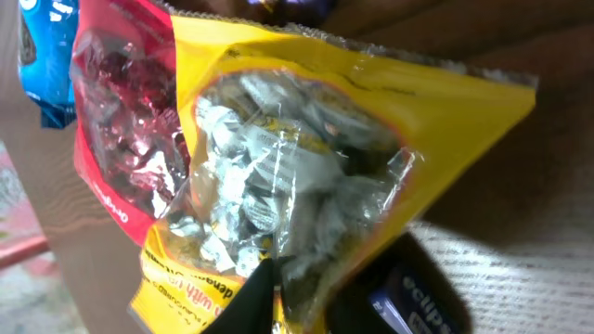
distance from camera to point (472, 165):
3.6in
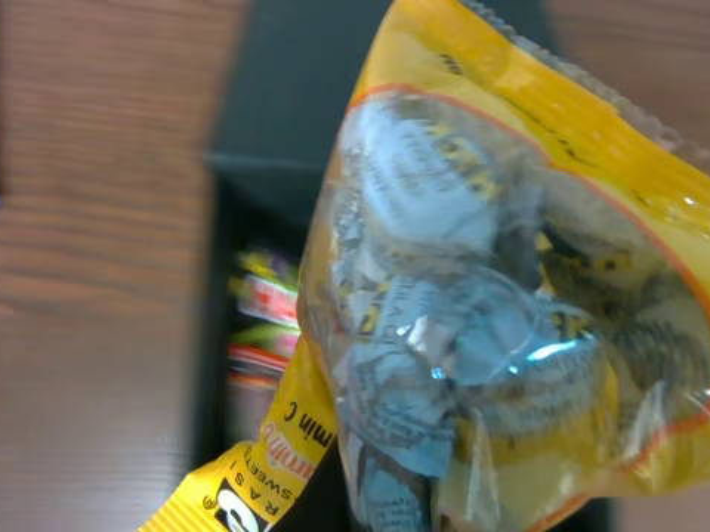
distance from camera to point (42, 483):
10.8in
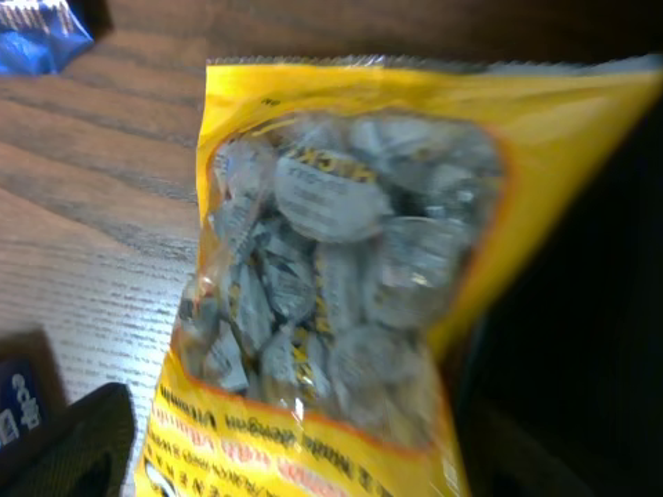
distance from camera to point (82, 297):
5.7in
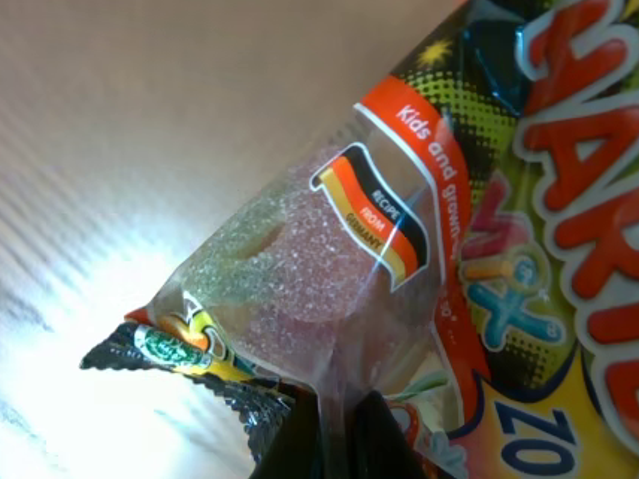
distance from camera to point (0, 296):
8.3in
